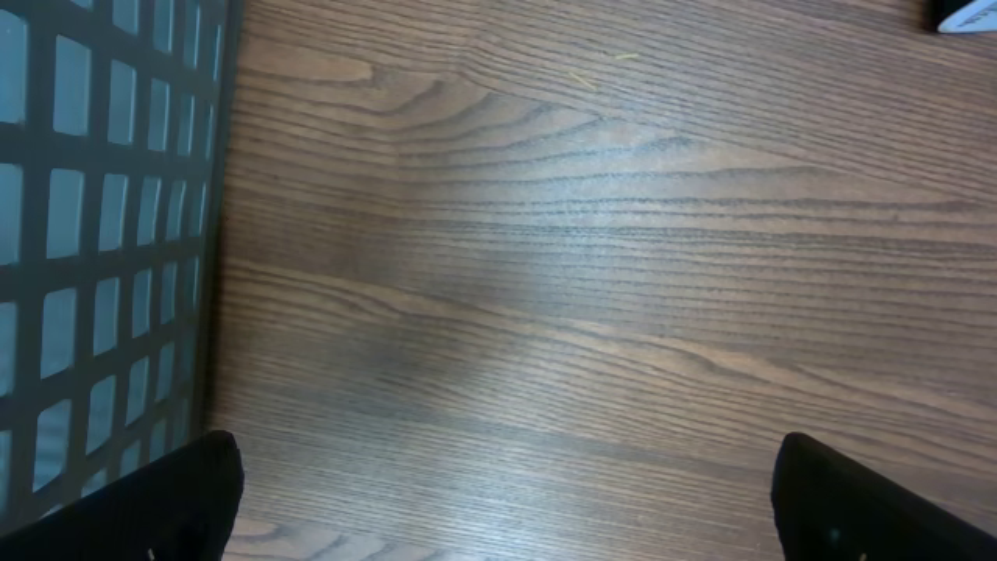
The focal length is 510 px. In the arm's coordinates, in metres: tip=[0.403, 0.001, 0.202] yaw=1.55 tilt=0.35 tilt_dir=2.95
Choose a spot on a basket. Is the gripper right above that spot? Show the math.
Basket: at (94, 234)
Where the gripper would land: (478, 300)
Error right in the image ≈ -0.131 m
Error up in the image ≈ 0.040 m
Image right, in the arm's axes = (cos(yaw), sin(yaw)) = (cos(1.55), sin(1.55)) = (0.021, 1.000)
Image up, in the arm's axes = (-sin(yaw), cos(yaw)) = (-1.000, 0.021)
Move = error right × image right + error up × image up = -0.131 × (0.021, 1.000) + 0.040 × (-1.000, 0.021) = (-0.043, -0.130) m
Goal = tip + move = (0.403, 0.001) + (-0.043, -0.130) = (0.360, -0.129) m
Distance to move = √((-0.043)² + (-0.130)²) = 0.137 m
Lined up (within 0.02 m)? 0.137 ≥ 0.02, so no
